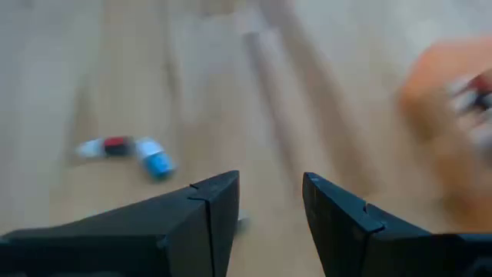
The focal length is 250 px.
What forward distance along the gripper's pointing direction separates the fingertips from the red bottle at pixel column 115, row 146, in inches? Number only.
5.0

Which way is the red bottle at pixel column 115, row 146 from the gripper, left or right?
left

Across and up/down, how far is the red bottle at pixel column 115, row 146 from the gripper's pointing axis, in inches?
left 5.6; down 1.4

